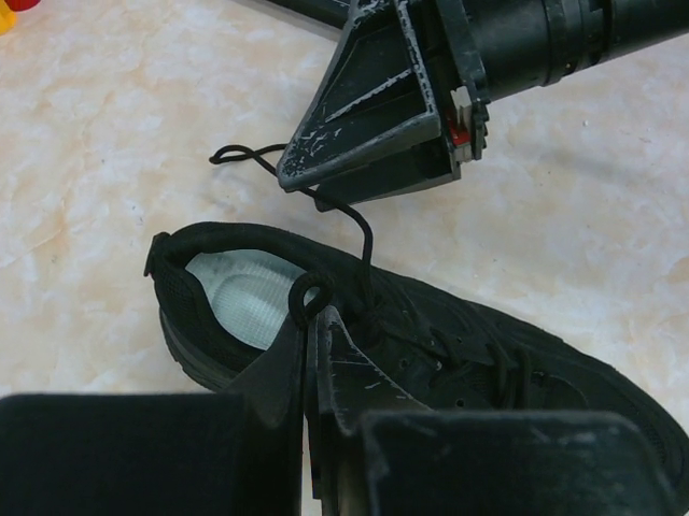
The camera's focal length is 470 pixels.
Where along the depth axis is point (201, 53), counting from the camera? 40.6 centimeters
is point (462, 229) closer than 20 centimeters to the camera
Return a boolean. false
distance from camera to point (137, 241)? 32.7 centimeters
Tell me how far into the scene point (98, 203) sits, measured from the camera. 34.0 centimeters
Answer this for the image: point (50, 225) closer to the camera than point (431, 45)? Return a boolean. false
